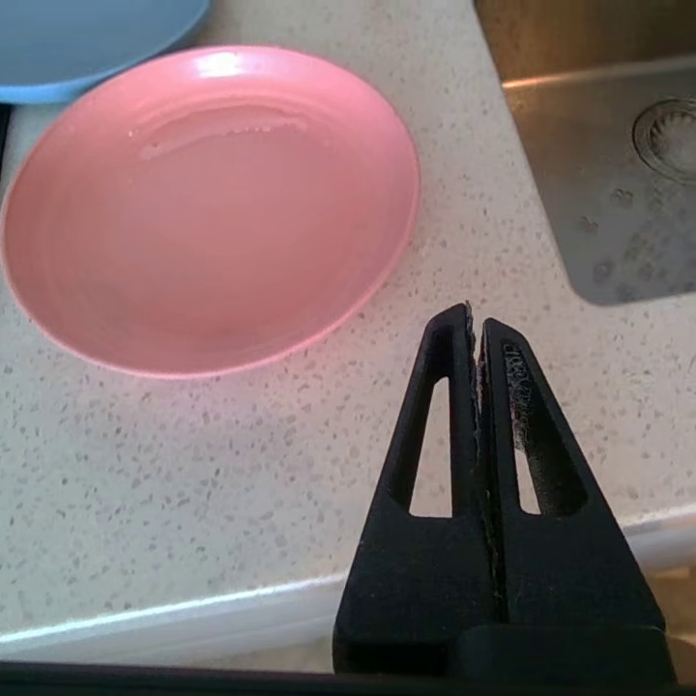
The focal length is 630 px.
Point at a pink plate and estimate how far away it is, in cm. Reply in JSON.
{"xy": [204, 204], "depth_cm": 34.1}
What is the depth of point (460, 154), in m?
0.334
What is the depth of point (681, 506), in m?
0.254
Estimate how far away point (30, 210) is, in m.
0.313
